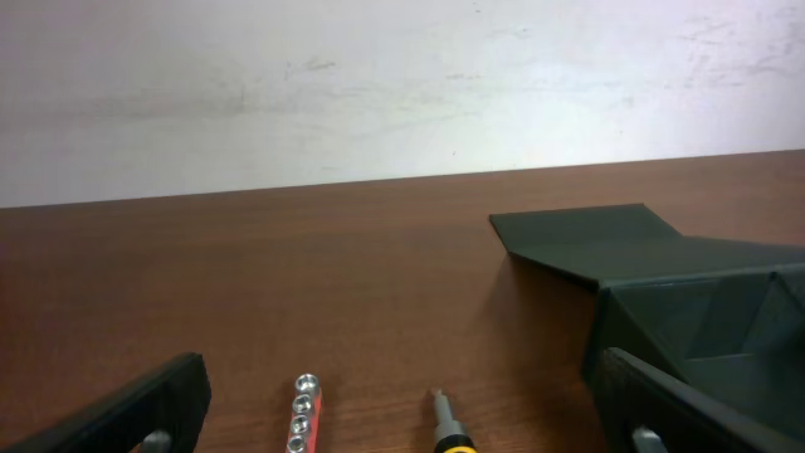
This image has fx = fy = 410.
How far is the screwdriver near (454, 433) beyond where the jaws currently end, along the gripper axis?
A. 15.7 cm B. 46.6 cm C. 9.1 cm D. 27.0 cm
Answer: C
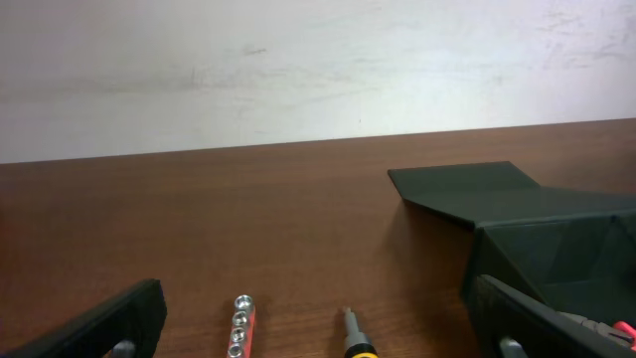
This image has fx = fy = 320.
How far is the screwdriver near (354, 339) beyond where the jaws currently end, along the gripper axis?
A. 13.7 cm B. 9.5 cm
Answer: B
